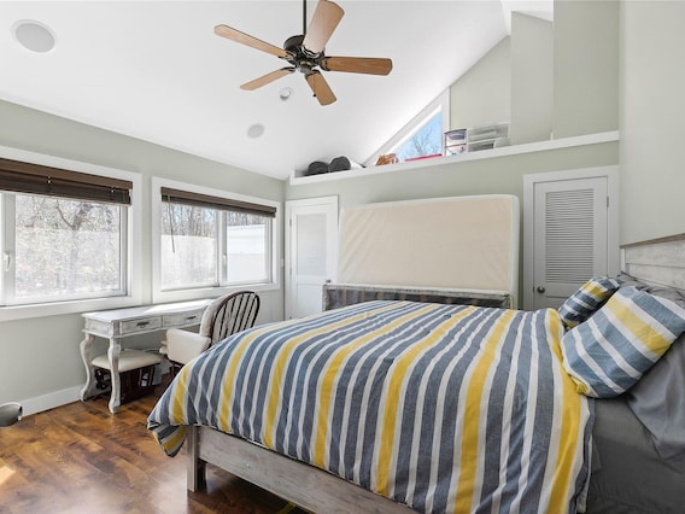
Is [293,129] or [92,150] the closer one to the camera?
[92,150]

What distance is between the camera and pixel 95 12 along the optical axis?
2.43 meters

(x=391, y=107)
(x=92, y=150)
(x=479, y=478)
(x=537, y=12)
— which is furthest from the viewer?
(x=391, y=107)

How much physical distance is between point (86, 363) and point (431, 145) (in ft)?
16.4

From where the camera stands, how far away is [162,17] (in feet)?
8.68

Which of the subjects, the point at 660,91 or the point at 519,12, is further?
the point at 519,12

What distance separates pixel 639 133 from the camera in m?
2.43

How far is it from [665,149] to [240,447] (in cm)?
267

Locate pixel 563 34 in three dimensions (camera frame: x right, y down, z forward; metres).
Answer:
(2.17, -2.18, 3.49)

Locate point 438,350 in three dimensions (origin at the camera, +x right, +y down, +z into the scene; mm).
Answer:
(410, 400, 1533)

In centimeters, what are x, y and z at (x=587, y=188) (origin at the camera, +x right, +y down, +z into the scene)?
(224, -62, 325)

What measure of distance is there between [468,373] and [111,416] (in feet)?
8.99

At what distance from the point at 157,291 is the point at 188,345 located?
1104 millimetres

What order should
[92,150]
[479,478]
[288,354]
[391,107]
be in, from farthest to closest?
[391,107]
[92,150]
[288,354]
[479,478]

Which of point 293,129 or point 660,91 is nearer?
point 660,91

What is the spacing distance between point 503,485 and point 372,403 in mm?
484

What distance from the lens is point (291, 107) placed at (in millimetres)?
4065

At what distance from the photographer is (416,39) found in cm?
398

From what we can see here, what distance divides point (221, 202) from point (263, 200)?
0.71 meters

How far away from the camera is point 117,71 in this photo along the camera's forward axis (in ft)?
9.40

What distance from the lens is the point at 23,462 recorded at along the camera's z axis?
2.12 meters

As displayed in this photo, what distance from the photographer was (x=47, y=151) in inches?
114

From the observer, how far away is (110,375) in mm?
3147
